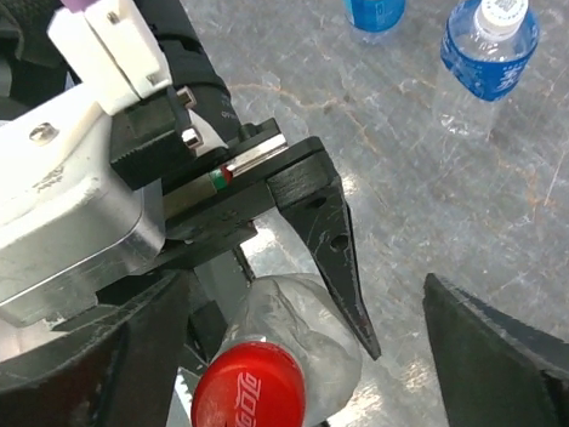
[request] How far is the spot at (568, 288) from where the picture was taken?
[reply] 45.7 cm
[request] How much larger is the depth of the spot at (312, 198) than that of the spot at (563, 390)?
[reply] 8.6 cm
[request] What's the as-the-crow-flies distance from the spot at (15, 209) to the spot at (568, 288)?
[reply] 50.0 cm
